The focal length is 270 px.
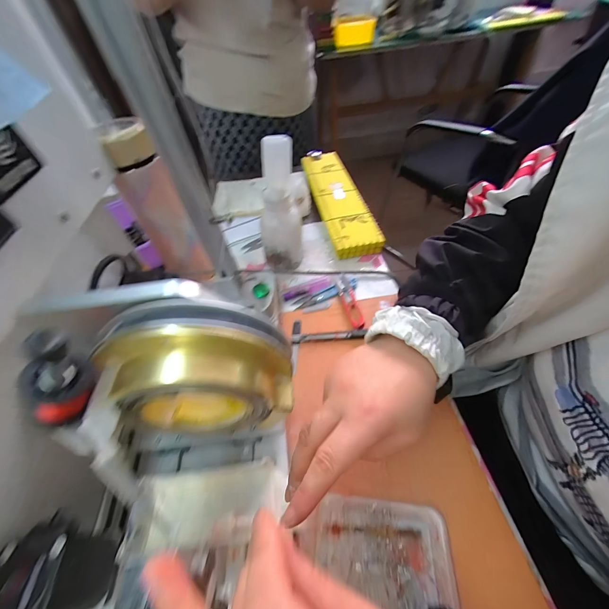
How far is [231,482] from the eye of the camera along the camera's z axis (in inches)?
9.64

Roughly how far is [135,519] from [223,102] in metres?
0.788

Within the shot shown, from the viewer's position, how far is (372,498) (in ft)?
0.795

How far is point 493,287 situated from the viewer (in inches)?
9.59

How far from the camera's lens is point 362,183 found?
1.616 meters

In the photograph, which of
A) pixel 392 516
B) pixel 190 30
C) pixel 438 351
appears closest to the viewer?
pixel 438 351

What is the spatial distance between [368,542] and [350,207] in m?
0.470

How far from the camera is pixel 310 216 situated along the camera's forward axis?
1.762 ft

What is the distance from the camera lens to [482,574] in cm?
21.3

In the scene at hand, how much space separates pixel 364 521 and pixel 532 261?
247 mm

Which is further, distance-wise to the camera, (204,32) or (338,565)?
(204,32)

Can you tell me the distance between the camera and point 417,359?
0.699ft

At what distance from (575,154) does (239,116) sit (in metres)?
0.636

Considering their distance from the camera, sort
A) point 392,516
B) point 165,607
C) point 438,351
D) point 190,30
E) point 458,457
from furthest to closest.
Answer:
point 190,30, point 458,457, point 392,516, point 438,351, point 165,607

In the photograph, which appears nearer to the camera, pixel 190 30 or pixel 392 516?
pixel 392 516

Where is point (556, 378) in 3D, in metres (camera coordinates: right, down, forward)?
(0.197, 0.057, 0.209)

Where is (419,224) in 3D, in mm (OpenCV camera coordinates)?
(637, -441, 1484)

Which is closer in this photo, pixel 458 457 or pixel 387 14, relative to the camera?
pixel 458 457

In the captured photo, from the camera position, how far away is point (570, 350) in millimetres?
200

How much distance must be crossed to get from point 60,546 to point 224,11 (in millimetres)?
736

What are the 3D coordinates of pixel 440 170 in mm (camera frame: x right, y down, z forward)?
(524, -514, 1033)

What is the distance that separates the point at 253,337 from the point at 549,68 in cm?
247.8

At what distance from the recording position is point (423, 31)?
117.7 centimetres
